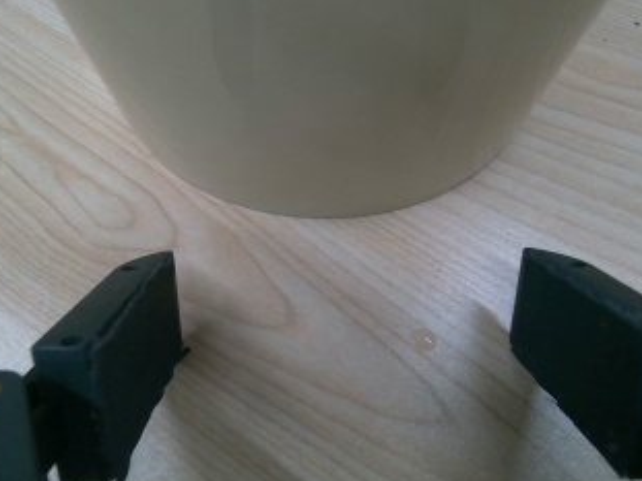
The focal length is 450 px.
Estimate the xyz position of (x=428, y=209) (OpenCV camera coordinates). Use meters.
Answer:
(0.028, -0.008, 0.120)

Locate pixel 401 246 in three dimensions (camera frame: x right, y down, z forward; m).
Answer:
(0.020, 0.002, 0.114)

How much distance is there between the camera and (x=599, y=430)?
0.068 metres

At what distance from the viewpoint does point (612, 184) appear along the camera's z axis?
125 mm

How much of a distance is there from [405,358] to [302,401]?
25mm

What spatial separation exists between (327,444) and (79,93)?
4.96 inches

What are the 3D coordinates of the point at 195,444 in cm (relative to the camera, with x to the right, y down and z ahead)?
(-2.6, 4.2, 9.0)

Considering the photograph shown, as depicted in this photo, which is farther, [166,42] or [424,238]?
[424,238]

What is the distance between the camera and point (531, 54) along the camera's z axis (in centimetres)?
8.4

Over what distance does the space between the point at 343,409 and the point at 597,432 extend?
4.6 cm

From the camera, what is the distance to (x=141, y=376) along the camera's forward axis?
0.069m

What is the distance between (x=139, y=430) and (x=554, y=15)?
9.5 cm

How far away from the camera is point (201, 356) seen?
9.9 centimetres

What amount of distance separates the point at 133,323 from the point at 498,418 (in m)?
0.075

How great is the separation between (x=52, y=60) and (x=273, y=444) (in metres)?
0.140

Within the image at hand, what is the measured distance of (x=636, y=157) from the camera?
0.130 meters

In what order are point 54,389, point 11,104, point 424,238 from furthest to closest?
point 11,104
point 424,238
point 54,389

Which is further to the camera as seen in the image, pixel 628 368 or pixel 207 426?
pixel 207 426

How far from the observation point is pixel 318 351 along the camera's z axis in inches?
3.95

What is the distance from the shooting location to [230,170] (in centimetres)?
10.3

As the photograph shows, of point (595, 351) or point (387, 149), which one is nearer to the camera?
point (595, 351)

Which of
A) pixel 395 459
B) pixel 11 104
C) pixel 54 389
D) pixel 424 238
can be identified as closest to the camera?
pixel 54 389

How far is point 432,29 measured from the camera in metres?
0.069
